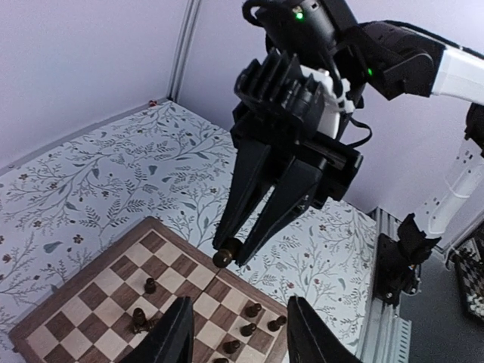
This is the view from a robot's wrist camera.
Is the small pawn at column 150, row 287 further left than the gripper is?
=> yes
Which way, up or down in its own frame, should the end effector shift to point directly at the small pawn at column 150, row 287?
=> down
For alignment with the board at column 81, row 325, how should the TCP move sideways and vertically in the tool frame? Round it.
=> left 19 centimetres / down 17 centimetres
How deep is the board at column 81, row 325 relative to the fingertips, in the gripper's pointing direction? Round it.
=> 7 centimetres
